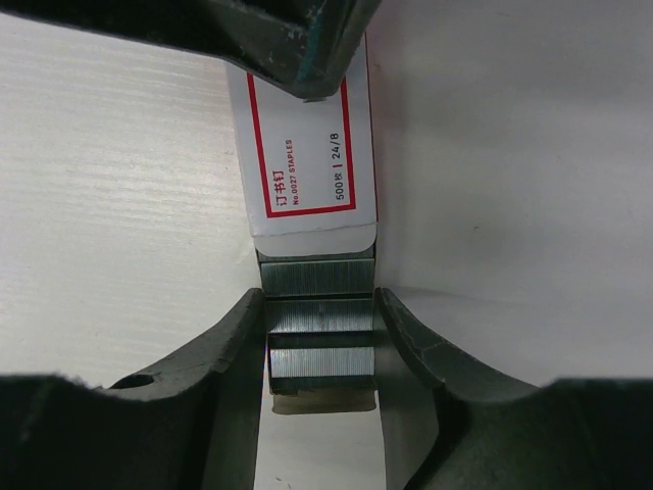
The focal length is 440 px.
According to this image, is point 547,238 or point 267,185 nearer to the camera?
point 267,185

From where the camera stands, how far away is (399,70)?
13.0 centimetres

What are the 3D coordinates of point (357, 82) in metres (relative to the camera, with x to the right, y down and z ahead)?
(0.008, -0.044, 0.118)

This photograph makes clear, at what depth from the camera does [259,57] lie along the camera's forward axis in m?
0.090

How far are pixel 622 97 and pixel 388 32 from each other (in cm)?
7.3

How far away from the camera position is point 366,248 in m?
0.135

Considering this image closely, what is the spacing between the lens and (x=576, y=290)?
152 millimetres

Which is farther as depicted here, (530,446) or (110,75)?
(110,75)

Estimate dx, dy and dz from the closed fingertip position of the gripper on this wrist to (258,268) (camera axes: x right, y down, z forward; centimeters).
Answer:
(-2.1, -0.9, 0.2)

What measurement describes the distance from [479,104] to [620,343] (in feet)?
0.336

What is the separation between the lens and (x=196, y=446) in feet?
0.199

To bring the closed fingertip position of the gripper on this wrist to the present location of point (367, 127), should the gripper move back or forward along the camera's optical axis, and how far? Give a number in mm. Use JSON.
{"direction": "back", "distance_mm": 28}

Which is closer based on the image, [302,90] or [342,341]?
[302,90]

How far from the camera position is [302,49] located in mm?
84

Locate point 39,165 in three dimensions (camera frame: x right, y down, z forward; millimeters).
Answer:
(-93, -26, 141)

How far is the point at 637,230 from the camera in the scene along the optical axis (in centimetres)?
14.5

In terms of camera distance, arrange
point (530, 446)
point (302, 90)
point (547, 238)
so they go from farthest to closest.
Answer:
point (547, 238) > point (302, 90) > point (530, 446)

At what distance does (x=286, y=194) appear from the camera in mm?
127

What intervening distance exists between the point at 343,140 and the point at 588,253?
0.304 ft

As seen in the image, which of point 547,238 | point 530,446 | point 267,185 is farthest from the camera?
point 547,238

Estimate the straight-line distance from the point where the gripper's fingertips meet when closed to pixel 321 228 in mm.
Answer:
29

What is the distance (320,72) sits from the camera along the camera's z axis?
0.092 meters

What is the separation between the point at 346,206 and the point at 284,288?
3.3 cm

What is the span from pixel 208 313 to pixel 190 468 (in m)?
0.100

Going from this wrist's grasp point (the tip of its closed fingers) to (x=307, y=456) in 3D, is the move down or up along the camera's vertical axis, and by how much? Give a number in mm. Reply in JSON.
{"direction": "down", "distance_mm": 69}

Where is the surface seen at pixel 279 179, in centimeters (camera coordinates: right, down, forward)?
(-1.3, -1.9, 12.5)
